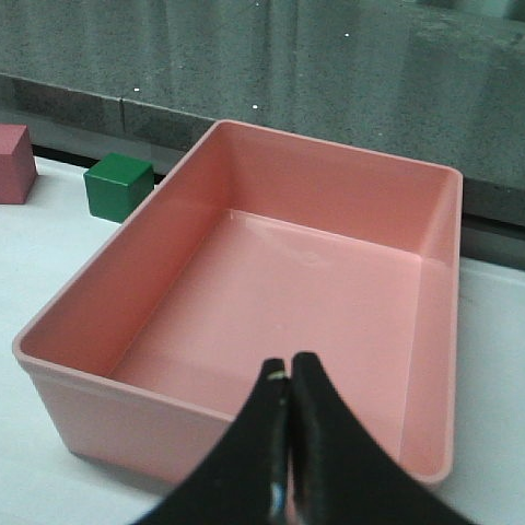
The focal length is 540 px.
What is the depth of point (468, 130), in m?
0.60
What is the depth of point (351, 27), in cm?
84.9
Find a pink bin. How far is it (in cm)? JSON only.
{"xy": [280, 245], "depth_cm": 54.3}
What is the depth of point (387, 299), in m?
0.50
